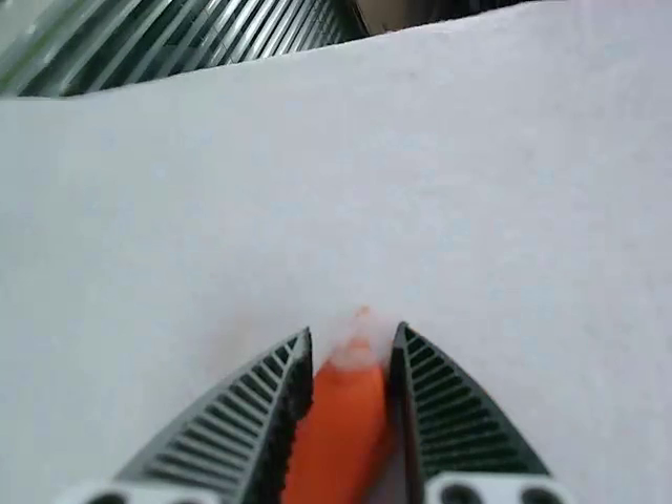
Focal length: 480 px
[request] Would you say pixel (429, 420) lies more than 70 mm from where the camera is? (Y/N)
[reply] Y
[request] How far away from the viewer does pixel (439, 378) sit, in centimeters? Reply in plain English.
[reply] The estimated depth of pixel (439, 378) from the camera is 10.3 cm.
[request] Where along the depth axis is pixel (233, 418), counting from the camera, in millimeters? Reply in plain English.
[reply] The depth of pixel (233, 418) is 90 mm.
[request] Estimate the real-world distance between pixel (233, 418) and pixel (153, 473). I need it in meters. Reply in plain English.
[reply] A straight line from pixel (233, 418) to pixel (153, 473) would be 0.016 m long.
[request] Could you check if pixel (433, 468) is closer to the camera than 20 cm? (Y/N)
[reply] Y
